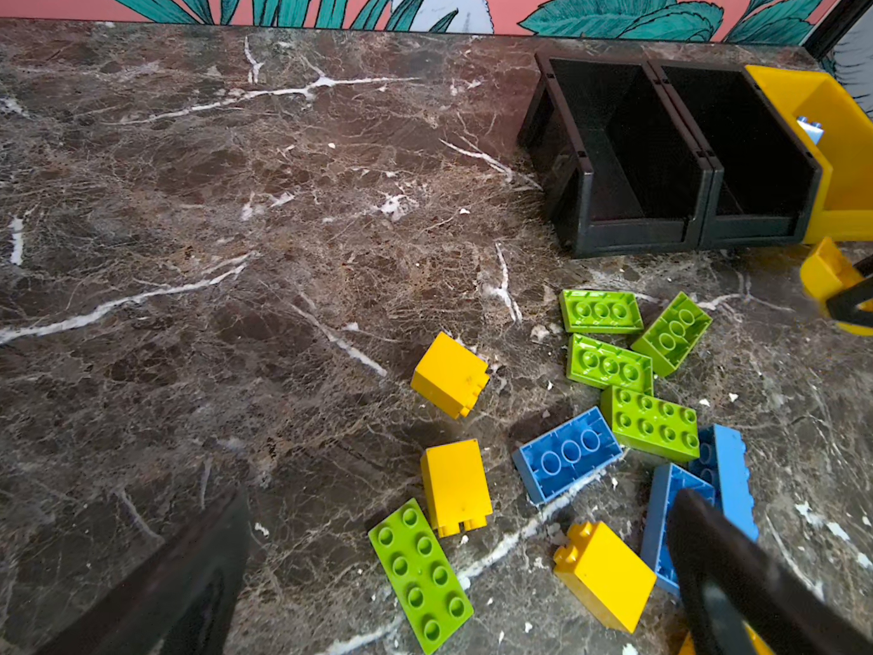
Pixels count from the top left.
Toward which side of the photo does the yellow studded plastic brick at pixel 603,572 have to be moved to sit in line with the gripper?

Left.

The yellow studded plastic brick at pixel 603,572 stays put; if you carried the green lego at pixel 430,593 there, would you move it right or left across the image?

Right.

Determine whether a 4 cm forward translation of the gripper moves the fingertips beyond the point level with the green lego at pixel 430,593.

No.

